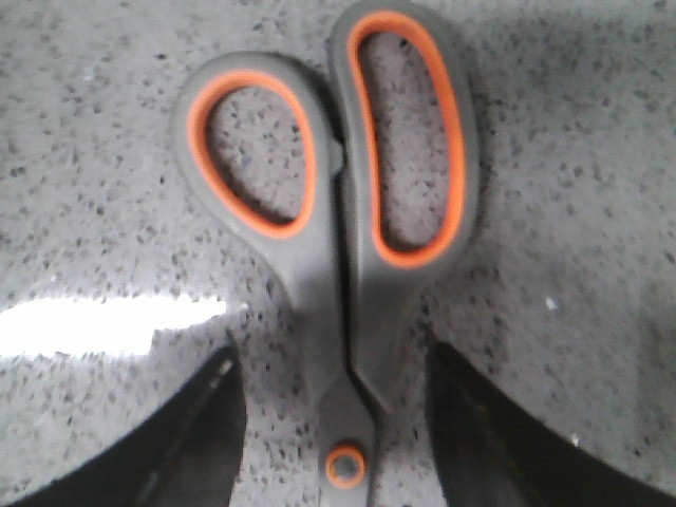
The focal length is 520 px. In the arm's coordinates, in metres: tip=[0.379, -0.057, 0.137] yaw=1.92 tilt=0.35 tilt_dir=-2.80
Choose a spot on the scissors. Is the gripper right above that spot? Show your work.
Scissors: at (338, 232)
Going straight down, the gripper lands at: (344, 366)
Gap right in the picture: about 0.000 m
Gap up in the picture: about 0.034 m
Picture right, in the arm's axes = (cos(yaw), sin(yaw)) = (cos(1.92), sin(1.92)) = (-0.342, 0.940)
Picture up, in the arm's axes = (-sin(yaw), cos(yaw)) = (-0.940, -0.342)
Move = gap right * picture right + gap up * picture up = 0.000 * (-0.342, 0.940) + 0.034 * (-0.940, -0.342) = (-0.032, -0.012) m
New position = tip + move = (0.379, -0.057) + (-0.032, -0.012) = (0.347, -0.069) m
Length of the move = sqrt((-0.032)^2 + (-0.012)^2) = 0.034 m
Lined up (within 0.02 m)? 0.034 >= 0.02, so no
